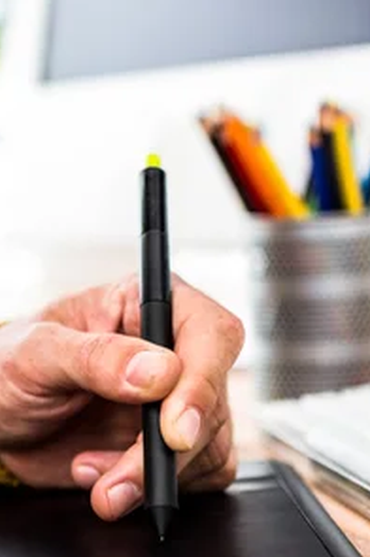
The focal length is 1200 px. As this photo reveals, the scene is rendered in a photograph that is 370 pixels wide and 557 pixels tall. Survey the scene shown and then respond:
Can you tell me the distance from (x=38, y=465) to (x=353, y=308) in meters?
0.24

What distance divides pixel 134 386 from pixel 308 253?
10.6 inches

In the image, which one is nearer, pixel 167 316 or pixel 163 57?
pixel 167 316

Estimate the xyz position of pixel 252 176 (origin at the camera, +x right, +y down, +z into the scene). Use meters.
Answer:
(0.04, -0.06, 0.71)

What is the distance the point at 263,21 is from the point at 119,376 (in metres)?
0.45

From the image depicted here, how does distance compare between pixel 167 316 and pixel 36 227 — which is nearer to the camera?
pixel 167 316

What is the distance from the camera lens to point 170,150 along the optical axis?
0.90 meters

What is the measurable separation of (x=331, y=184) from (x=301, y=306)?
8 cm

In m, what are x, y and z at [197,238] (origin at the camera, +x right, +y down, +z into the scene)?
(0.01, -0.03, 0.90)

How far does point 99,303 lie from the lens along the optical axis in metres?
0.59

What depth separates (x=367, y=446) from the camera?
1.69 feet

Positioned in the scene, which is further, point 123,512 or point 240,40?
point 240,40

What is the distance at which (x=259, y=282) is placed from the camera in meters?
0.73

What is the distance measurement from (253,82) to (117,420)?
0.34 metres

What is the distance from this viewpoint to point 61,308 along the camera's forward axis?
0.60 meters

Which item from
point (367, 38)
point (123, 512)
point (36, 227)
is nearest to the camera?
point (123, 512)

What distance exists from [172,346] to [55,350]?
6 centimetres

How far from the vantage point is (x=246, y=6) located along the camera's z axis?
2.84 feet

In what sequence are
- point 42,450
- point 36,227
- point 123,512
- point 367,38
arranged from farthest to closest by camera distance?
point 36,227 > point 367,38 > point 42,450 > point 123,512

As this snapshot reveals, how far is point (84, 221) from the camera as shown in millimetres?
983

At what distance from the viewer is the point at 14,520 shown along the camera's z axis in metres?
0.49

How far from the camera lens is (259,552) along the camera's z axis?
0.42 meters

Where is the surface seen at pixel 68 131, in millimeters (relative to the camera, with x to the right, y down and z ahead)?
(-96, -121, 988)
